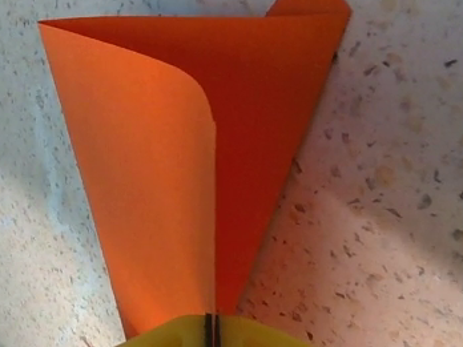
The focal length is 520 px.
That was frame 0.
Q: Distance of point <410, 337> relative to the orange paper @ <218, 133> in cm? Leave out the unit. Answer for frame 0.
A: 5.8
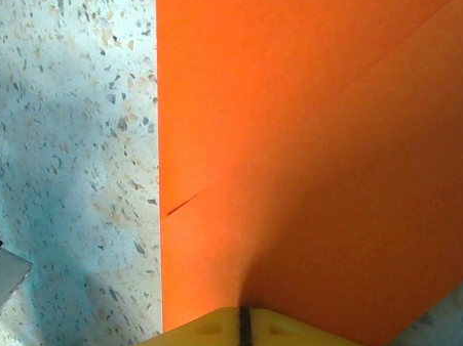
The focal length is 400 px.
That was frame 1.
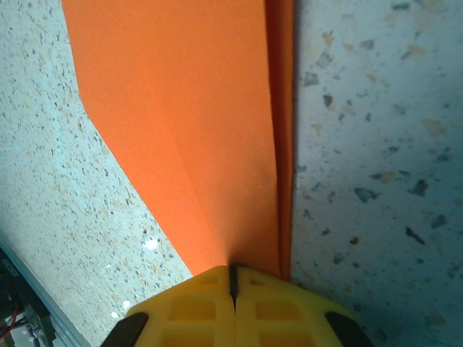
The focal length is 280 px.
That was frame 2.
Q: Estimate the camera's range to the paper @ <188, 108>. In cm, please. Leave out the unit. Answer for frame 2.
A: 8.0
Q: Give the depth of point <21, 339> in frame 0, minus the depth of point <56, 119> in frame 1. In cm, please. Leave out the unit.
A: 26.8
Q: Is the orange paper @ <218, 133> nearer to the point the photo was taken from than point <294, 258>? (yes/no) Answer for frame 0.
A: Yes.
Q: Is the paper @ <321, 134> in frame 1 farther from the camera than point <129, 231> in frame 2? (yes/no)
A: No.
